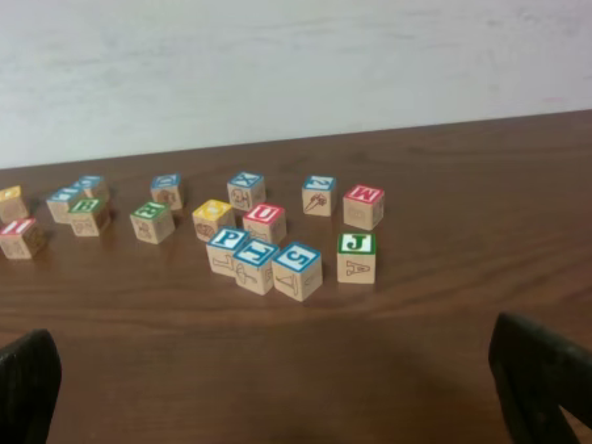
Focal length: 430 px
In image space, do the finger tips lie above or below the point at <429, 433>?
above
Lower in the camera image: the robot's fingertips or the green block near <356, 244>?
the robot's fingertips
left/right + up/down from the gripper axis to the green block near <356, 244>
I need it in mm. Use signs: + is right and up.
[74, -102]
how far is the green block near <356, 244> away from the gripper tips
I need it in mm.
262
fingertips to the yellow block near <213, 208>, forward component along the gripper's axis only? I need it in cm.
31
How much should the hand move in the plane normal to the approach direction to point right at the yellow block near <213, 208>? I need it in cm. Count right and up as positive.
[-5, -11]
